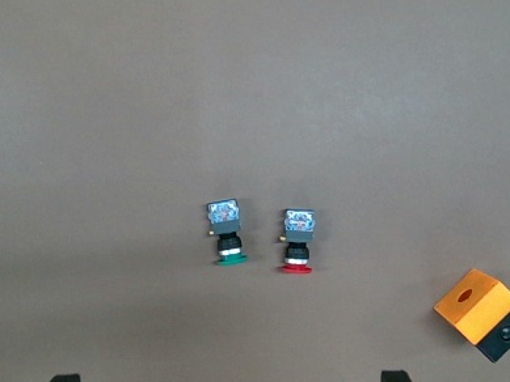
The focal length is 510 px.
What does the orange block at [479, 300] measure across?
7.1 cm
